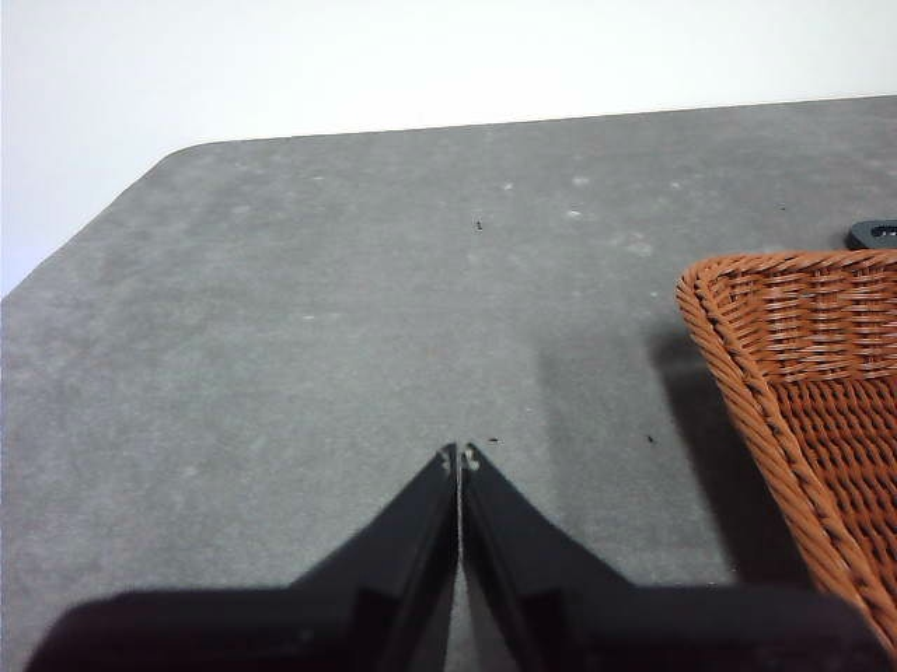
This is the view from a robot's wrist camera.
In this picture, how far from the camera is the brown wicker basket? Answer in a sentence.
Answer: The brown wicker basket sits 30.4 cm from the camera.
